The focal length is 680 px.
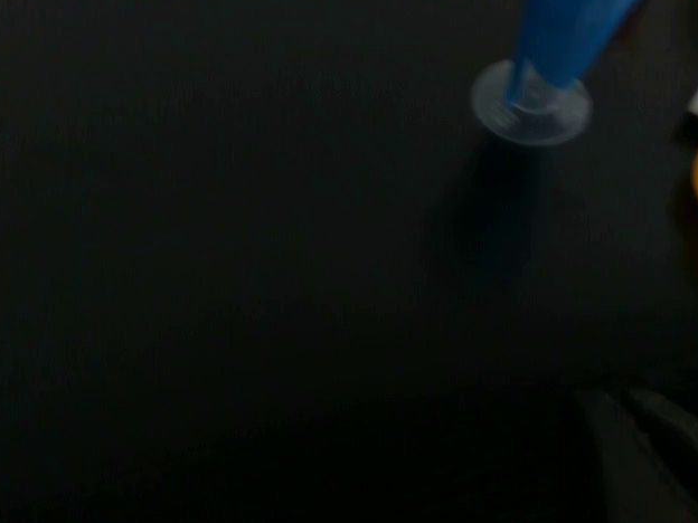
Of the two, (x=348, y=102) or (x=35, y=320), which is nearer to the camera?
(x=35, y=320)

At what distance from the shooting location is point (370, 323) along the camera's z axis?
25.3 cm

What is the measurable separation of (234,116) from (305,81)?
3.9 centimetres

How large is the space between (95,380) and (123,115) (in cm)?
12.8

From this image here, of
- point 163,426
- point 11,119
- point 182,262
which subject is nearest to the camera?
point 163,426

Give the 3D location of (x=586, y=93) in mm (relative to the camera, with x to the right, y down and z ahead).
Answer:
(111, -79, 320)

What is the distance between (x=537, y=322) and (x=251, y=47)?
191 millimetres

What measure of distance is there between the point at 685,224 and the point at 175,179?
0.212 metres

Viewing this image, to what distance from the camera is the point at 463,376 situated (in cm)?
24.2

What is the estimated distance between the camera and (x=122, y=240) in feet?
0.889

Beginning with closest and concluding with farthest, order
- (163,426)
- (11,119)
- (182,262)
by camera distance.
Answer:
(163,426)
(182,262)
(11,119)

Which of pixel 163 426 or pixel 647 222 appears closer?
pixel 163 426

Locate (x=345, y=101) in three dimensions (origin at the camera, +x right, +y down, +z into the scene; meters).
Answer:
(-0.002, -0.074, 0.316)

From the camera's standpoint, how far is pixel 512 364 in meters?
0.245

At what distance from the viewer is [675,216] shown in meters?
0.282

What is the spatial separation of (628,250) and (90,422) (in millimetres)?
210

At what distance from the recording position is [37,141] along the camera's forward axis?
0.299 m

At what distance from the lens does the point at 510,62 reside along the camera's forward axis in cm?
33.1

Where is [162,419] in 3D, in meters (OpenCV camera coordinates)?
(-0.063, 0.054, 0.232)

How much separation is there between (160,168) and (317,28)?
0.370 ft

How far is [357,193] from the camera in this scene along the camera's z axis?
286mm

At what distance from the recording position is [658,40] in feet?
1.116

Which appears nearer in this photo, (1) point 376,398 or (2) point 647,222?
(1) point 376,398
